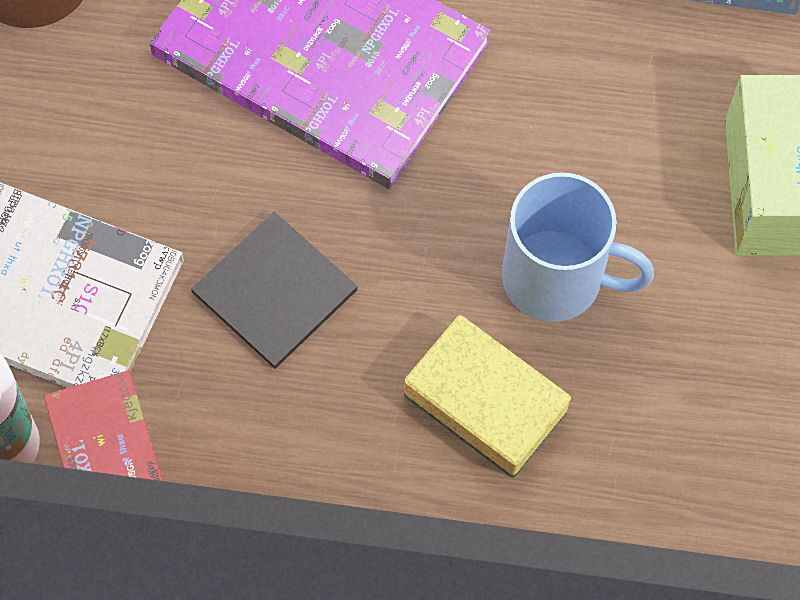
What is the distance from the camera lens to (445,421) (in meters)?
1.60

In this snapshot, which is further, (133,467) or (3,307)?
(3,307)

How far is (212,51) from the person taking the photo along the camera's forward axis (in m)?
1.71

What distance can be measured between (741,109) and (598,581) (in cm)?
61.7

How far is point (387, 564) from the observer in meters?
1.15

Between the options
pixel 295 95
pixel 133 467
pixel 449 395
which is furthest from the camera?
pixel 295 95

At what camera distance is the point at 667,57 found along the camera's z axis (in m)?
1.74

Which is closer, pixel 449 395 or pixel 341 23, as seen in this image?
pixel 449 395

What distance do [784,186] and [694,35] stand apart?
19.5 centimetres

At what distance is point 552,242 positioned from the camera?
1.67m

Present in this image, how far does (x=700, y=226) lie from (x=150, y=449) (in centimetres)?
50.3

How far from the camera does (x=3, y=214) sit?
5.439 feet

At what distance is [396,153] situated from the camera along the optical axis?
167.8cm

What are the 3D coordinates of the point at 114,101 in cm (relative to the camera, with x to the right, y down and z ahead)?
(-23.1, -16.0, 171.5)

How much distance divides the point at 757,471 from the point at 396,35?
0.45m

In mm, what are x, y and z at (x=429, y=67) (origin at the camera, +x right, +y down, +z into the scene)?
(24, -187, 1707)

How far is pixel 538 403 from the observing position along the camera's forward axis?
5.212 feet
